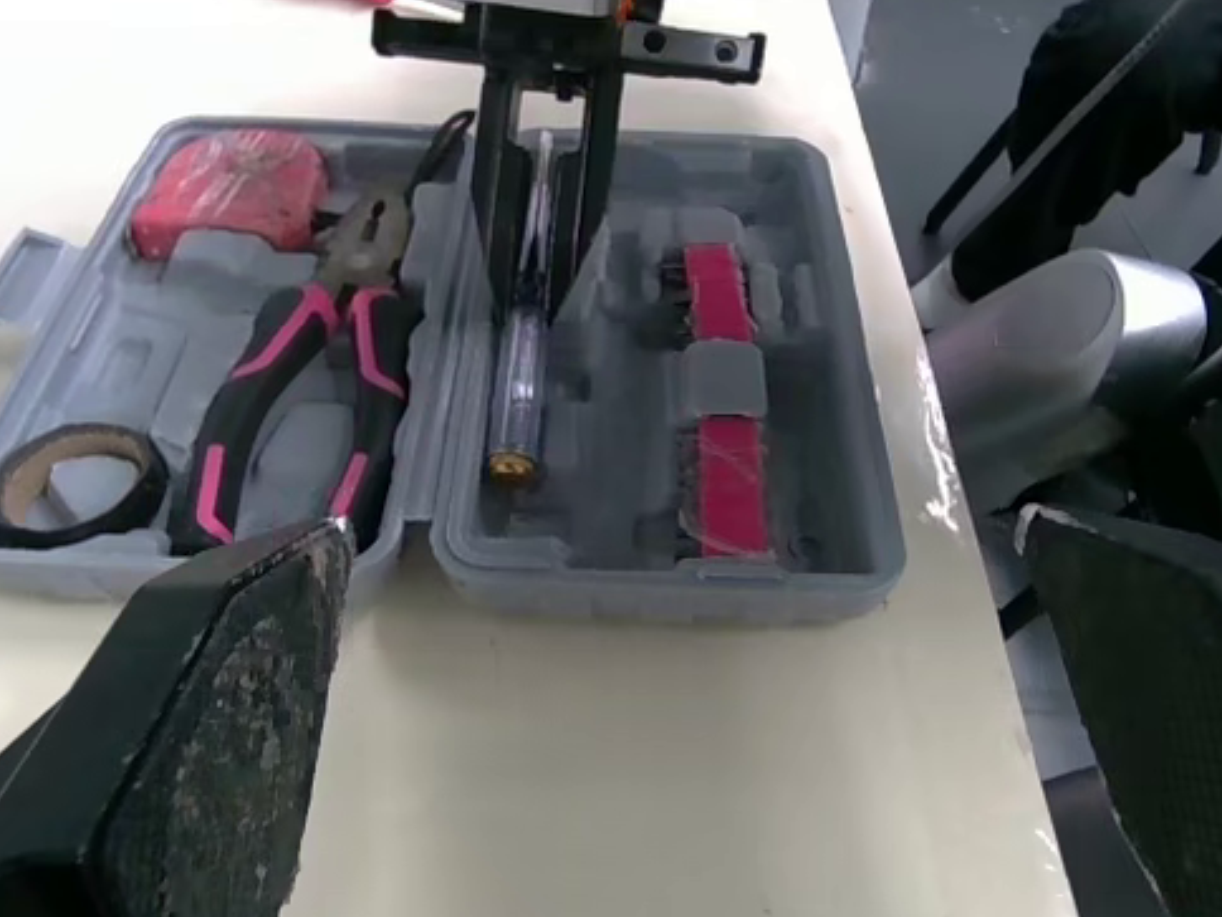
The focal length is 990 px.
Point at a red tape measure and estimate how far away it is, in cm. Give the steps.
Pixel: (228, 190)
Endpoints: (139, 199), (325, 186)
Span in pixels = sqrt((325 - 139)**2 + (199 - 186)**2) = 186 px
True span ~ 6.0 cm
Depth = focal length * true span / span in pixels = 990 * 6.0 / 186 = 31.9 cm
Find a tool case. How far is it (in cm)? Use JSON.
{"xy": [834, 347], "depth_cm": 29.0}
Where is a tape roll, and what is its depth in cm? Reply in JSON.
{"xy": [82, 481], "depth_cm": 26.6}
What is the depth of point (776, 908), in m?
0.215
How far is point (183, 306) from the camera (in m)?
0.315
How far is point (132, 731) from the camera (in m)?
0.061
